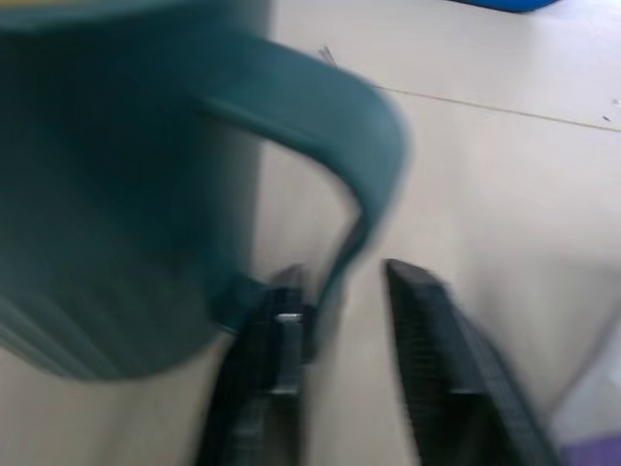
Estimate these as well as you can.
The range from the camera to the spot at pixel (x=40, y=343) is 8 centimeters.
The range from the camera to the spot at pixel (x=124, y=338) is 9 centimeters.
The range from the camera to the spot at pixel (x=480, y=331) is 7 centimeters.
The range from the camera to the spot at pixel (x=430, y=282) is 8 centimeters.
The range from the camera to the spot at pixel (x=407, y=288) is 8 centimeters.
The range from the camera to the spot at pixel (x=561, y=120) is 23 centimeters.
